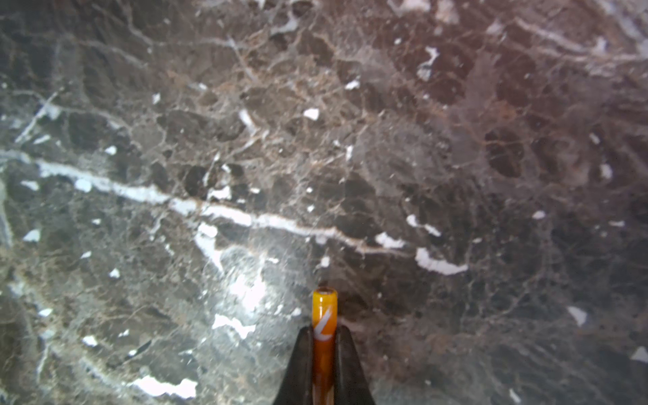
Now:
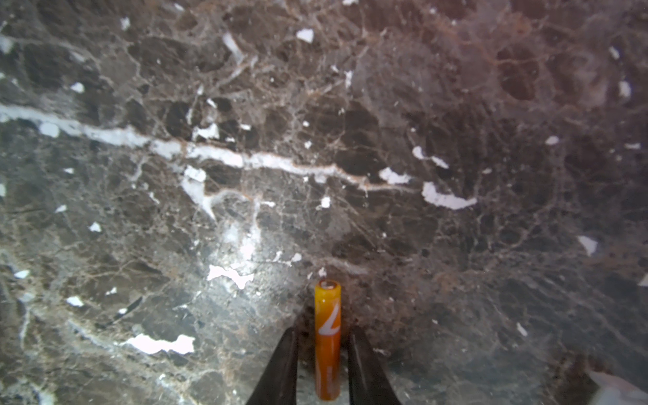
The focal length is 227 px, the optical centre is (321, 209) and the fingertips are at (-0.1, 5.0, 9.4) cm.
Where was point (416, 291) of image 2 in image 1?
[409, 351]
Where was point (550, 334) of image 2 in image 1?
[544, 402]
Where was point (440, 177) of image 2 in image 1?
[433, 243]
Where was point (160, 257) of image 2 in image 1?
[171, 304]
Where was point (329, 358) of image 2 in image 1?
out of view
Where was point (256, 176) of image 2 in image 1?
[262, 235]
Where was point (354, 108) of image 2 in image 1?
[353, 178]
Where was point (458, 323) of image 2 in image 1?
[451, 385]
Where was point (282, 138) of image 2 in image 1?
[287, 202]
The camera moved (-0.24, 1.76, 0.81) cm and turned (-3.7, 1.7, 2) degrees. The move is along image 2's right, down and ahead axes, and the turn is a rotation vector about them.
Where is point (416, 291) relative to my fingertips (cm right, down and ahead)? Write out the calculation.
Match in image 1: (409, 351)
Lens distortion: small, but non-square pixels can throw off triangulation
Depth ≈ 9.4 cm
Right of the camera ≈ 3.9 cm
Down from the camera ≈ 3.2 cm
Offset = (right, down, depth) − fingertips = (3.9, 3.2, 9.4) − (-0.1, 5.0, 9.4) = (4.0, -1.8, 0.0) cm
Between the fingers? maybe
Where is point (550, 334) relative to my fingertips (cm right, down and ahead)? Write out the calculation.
Match in image 1: (544, 402)
Lens distortion: small, but non-square pixels can throw off triangulation
Depth ≈ 9.3 cm
Right of the camera ≈ 9.4 cm
Down from the camera ≈ 4.8 cm
Offset = (right, down, depth) − fingertips = (9.4, 4.8, 9.3) − (-0.1, 5.0, 9.4) = (9.5, -0.2, -0.1) cm
Between the fingers? no
